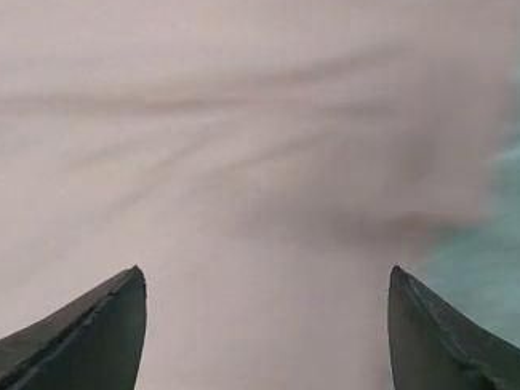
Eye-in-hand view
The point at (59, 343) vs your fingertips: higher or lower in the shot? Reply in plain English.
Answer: In the shot, the point at (59, 343) appears lower than the fingertips.
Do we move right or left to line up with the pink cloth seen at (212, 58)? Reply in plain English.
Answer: Left.
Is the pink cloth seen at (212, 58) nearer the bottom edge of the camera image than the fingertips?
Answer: No.
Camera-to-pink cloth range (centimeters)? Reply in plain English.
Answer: The pink cloth sits about 22.1 cm away.
